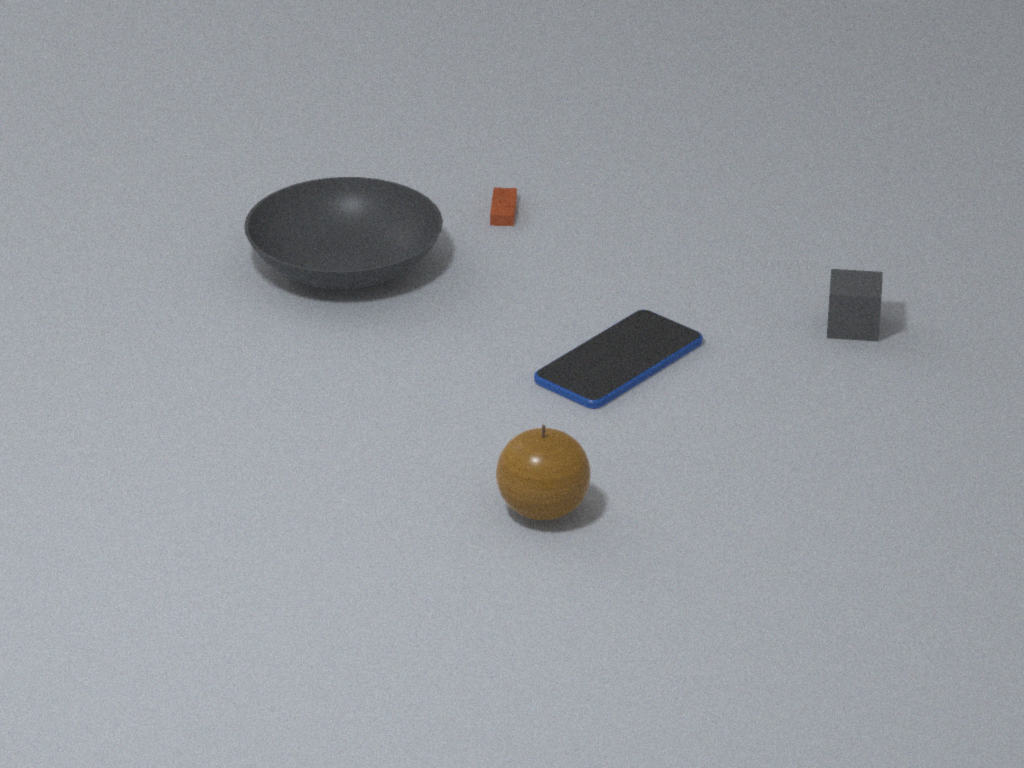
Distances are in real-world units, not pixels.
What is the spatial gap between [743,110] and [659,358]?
0.47 meters

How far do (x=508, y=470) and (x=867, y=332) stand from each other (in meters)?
0.40

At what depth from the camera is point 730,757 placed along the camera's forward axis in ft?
6.80

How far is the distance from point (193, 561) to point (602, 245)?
0.57 meters

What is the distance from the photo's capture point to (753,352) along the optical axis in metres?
2.52

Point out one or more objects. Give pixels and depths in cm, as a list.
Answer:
- block (503, 207): 271.0 cm
- phone (618, 359): 249.6 cm

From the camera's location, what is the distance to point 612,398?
2.46 m

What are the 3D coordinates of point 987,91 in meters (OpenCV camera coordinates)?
(0.451, -0.278, 2.928)

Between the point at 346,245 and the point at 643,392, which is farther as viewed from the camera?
the point at 346,245

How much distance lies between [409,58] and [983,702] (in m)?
1.10

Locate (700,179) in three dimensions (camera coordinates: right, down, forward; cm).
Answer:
(17.0, -18.4, 277.7)

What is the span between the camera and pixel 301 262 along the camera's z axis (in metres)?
2.64

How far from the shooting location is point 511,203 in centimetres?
271.6

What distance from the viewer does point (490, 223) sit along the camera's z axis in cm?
270.3

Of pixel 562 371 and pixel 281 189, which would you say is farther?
pixel 281 189

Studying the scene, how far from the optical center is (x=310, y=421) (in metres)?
2.43

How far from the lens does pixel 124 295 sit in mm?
2601

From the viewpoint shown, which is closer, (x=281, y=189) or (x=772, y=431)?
(x=772, y=431)
